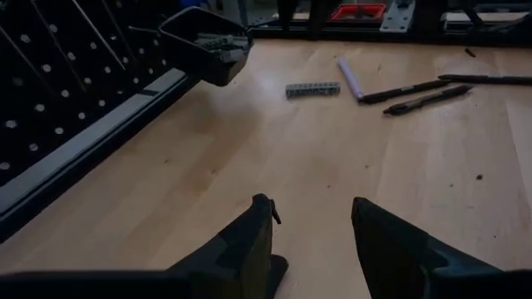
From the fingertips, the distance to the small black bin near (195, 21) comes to 419 millimetres.
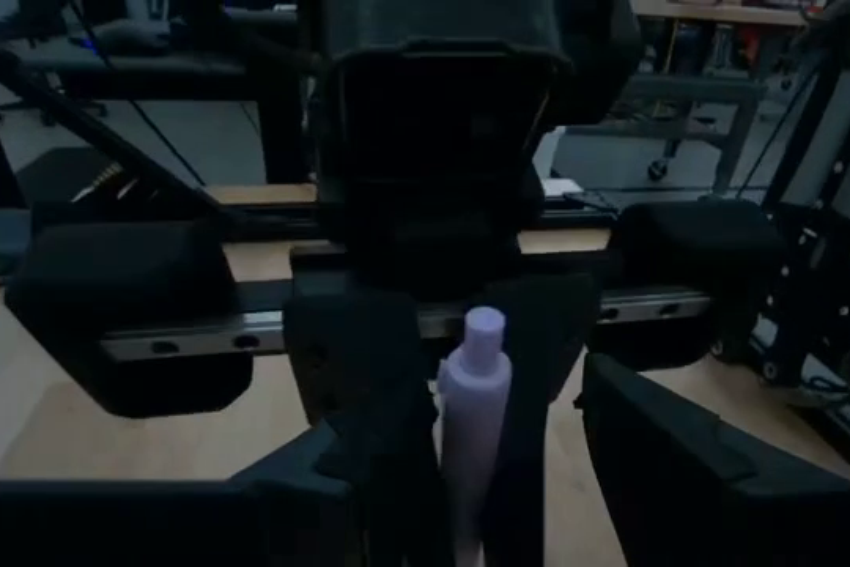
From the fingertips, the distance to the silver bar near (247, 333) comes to 63 millimetres.
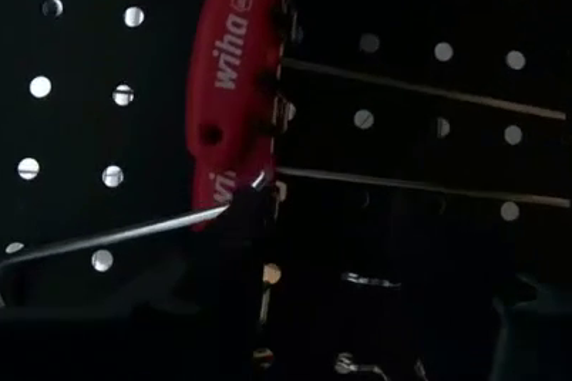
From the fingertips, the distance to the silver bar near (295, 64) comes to 90 millimetres.
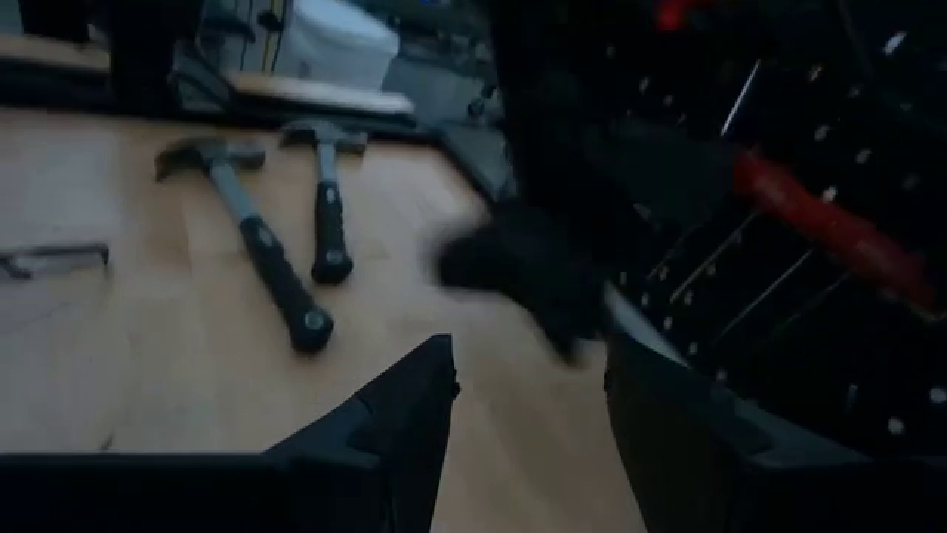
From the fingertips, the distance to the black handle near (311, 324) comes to 267 millimetres.
